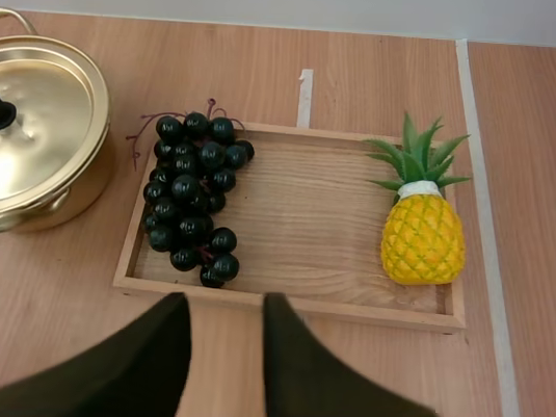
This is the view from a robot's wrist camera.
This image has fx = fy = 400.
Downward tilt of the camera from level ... 66 degrees
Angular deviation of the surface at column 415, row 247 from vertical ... 61 degrees
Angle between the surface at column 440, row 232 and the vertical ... 86 degrees
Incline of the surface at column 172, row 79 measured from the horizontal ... 0 degrees
